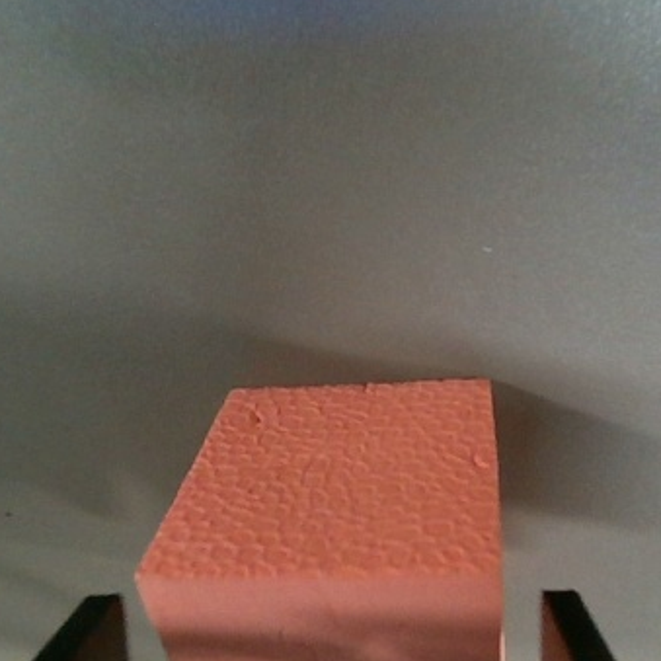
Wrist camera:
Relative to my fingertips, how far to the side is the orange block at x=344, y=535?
0.4 cm to the right
